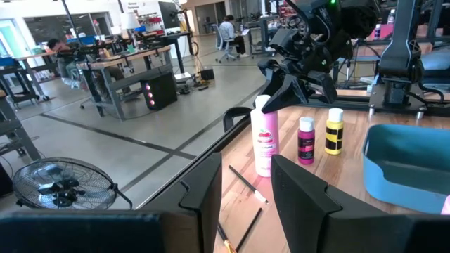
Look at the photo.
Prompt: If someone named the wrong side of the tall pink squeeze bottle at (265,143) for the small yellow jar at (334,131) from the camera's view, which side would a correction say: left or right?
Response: right

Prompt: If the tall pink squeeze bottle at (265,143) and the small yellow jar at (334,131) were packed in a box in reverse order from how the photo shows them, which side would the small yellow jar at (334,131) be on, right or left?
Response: left

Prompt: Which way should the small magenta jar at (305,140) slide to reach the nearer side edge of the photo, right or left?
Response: right

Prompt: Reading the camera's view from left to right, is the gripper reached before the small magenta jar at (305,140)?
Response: yes

